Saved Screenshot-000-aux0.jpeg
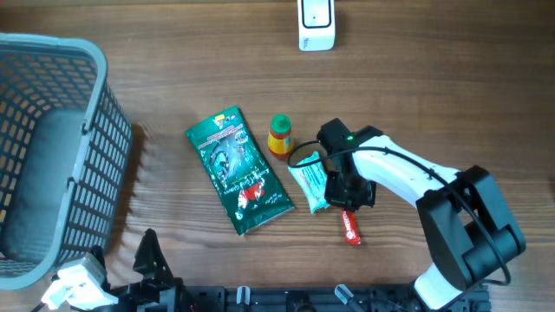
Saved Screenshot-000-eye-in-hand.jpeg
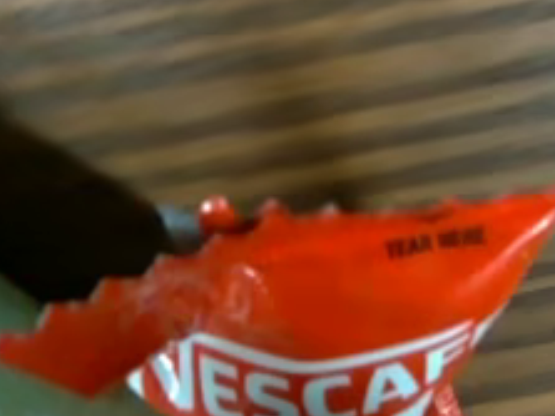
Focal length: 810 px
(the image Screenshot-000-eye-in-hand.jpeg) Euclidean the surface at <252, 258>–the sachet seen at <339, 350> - 0.010 metres
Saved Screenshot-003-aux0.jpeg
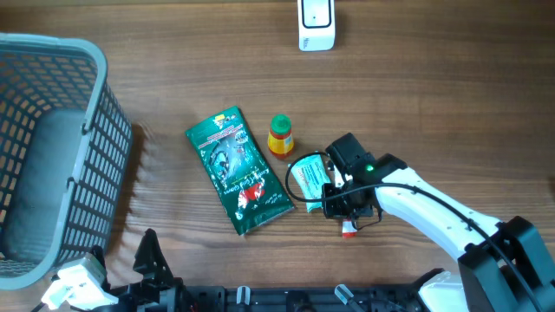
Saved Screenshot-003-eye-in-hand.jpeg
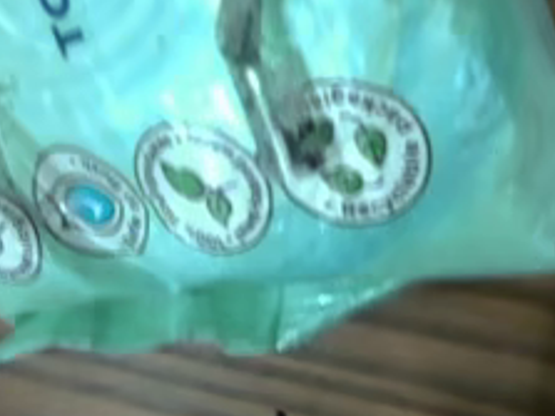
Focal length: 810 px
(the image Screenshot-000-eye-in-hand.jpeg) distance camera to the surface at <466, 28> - 0.061 metres
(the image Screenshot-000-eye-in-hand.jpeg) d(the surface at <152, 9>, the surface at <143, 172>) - 0.016 metres
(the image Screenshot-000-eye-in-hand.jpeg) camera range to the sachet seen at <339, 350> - 0.065 metres
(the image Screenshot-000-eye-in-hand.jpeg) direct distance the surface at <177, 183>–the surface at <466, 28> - 0.028 metres
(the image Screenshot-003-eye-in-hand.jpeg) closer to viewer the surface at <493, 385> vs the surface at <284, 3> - the surface at <284, 3>
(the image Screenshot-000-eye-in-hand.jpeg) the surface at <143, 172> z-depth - 0.071 metres
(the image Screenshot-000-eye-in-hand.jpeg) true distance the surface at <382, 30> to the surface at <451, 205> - 0.019 metres
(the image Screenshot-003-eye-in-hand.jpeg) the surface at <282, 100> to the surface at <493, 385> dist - 0.063 metres
